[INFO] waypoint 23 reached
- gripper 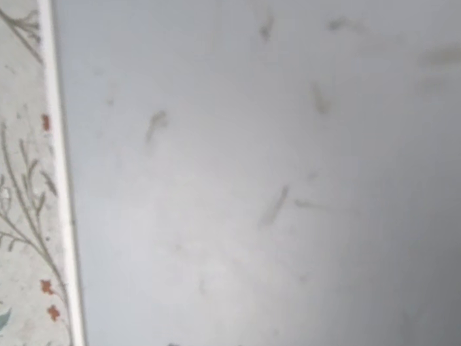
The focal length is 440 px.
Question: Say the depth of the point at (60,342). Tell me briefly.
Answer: Approximately 12.0 cm.

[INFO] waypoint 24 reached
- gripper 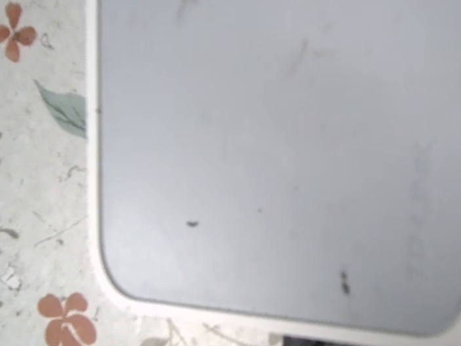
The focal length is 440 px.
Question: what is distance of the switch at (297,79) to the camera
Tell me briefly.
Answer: 7.3 cm or so.

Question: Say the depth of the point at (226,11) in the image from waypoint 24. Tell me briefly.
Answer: It's 7.8 cm away.

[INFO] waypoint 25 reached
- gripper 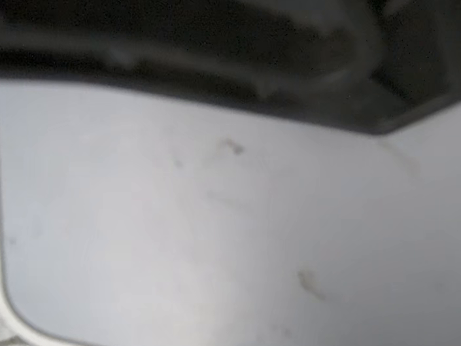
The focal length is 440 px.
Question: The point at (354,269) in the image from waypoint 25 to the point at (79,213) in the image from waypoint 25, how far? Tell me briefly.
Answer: Close to 4.4 cm.

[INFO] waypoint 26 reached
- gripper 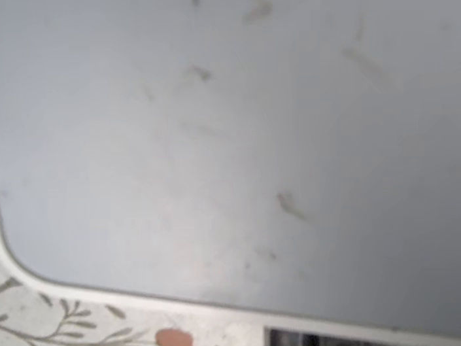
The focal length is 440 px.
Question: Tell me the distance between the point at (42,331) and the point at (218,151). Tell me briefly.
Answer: Best guess: 7.7 cm.

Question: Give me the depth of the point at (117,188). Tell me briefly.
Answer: It's roughly 7.4 cm from the lens.

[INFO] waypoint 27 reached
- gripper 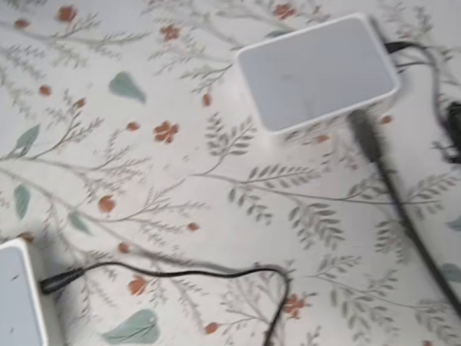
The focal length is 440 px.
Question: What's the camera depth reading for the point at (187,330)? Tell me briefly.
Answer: It's roughly 26.5 cm from the lens.

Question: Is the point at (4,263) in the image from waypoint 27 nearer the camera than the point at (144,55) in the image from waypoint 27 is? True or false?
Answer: true

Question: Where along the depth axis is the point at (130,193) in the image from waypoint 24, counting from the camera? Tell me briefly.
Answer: It's about 8.5 cm away.

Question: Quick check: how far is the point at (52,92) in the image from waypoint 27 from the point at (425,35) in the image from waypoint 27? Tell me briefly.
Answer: About 28.2 cm apart.

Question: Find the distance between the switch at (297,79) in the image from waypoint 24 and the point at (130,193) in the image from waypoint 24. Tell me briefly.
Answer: Roughly 3.6 cm in a straight line.

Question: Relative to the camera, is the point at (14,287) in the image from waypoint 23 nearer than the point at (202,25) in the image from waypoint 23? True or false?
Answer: false

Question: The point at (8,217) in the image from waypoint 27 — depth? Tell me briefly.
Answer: About 30.6 cm.

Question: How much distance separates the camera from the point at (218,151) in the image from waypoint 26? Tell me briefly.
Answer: Somewhere near 6.8 cm.

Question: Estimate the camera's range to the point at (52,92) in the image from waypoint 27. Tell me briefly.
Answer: The point at (52,92) in the image from waypoint 27 sits about 34.2 cm away.

